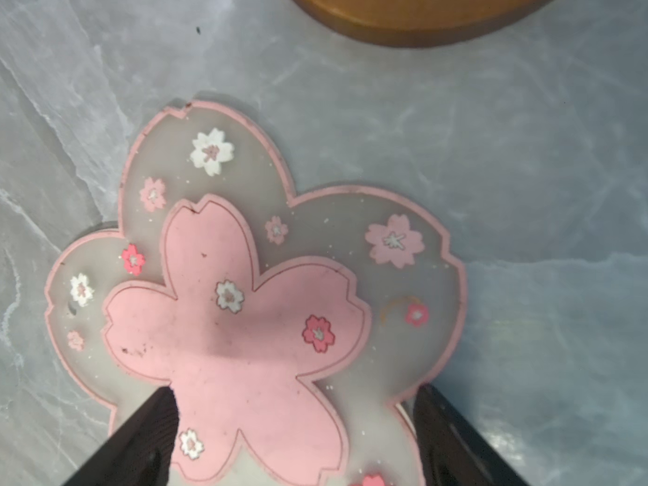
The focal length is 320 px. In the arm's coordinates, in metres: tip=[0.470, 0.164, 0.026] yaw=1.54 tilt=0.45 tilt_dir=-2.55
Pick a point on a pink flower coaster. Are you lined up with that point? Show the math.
Pink flower coaster: at (268, 298)
Spot straight below the gripper: (298, 382)
Gap right in the picture ≈ -0.011 m
Gap up in the picture ≈ 0.027 m
Picture right, in the arm's axes = (cos(yaw), sin(yaw)) = (cos(1.54), sin(1.54)) = (0.031, 1.000)
Picture up, in the arm's axes = (-sin(yaw), cos(yaw)) = (-1.000, 0.031)
Move = gap right * picture right + gap up * picture up = -0.011 * (0.031, 1.000) + 0.027 * (-1.000, 0.031) = (-0.027, -0.010) m
New position = tip + move = (0.470, 0.164) + (-0.027, -0.010) = (0.443, 0.154) m
Distance to move = sqrt((-0.027)^2 + (-0.010)^2) = 0.029 m
Lined up (within 0.02 m)? 0.029 >= 0.02, so no
